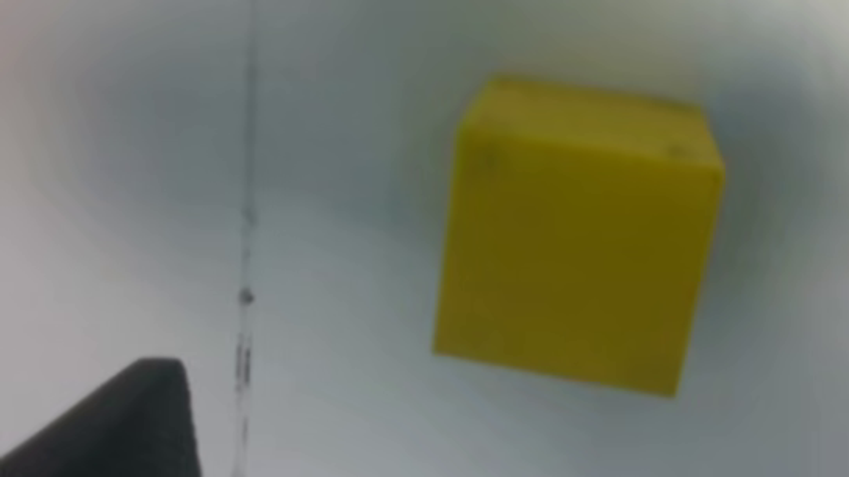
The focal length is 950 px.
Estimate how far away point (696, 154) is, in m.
0.15
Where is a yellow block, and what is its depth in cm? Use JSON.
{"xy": [585, 191], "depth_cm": 15.2}
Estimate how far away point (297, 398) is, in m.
0.21
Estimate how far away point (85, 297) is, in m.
0.21
